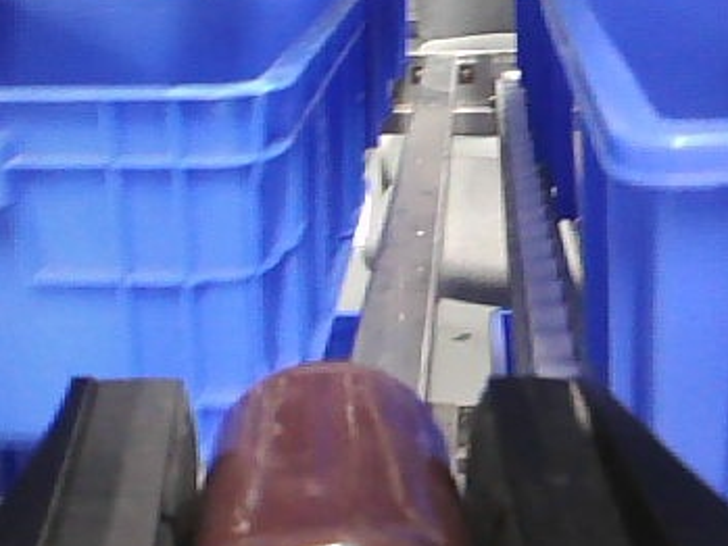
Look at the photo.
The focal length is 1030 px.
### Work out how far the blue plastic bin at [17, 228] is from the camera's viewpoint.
40.0 cm

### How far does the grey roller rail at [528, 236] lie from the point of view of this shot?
72.0 cm

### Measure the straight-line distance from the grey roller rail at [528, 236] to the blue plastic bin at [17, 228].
40.5 cm

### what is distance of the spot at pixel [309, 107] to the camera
46.9 cm

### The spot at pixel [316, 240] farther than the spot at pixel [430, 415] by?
38.3 cm

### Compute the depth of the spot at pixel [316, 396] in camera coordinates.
11.8 cm

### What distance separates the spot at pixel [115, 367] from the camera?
41.9 cm

